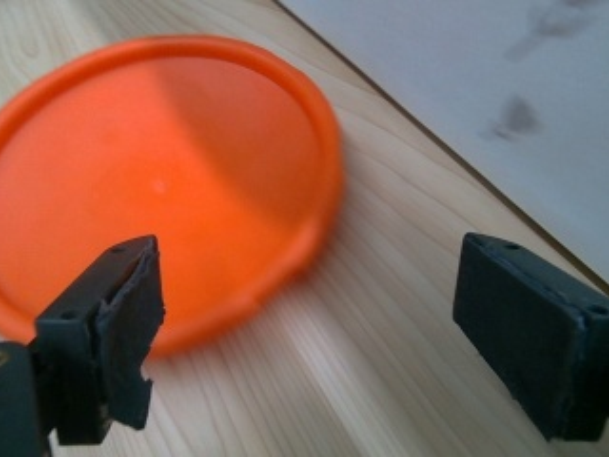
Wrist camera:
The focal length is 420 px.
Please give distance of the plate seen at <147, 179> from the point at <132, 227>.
2.2 centimeters
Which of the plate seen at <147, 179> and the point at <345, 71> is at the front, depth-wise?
the plate seen at <147, 179>
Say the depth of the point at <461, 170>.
17.1 centimeters
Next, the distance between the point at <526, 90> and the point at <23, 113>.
20.3 centimeters
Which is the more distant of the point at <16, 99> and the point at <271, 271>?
the point at <16, 99>
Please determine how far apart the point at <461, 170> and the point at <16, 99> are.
19.9 centimeters
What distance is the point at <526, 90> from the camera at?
12.9 centimeters
